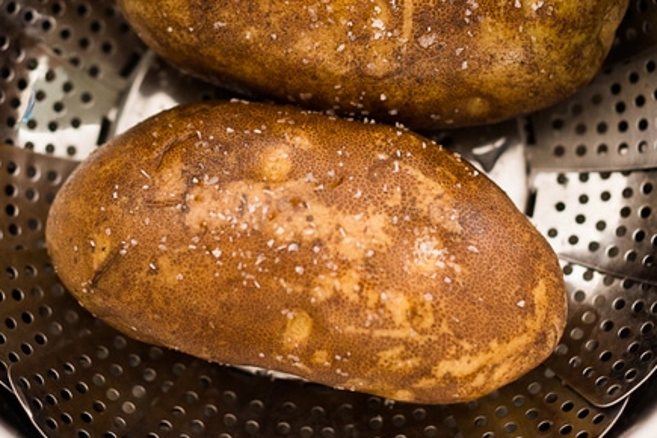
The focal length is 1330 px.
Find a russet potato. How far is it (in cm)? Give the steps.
Position in the image: (310, 251)
Edges: (56, 197), (564, 305)
Span in pixels = √((564 - 56)² + (305 - 197)²) = 519 px
Actual span ≈ 12.7 cm
Depth = focal length × actual span / span in pixels = 1330 × 12.7 / 519 = 32.5 cm
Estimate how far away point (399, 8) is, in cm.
33.1
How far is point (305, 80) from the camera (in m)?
0.342
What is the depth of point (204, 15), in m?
0.340
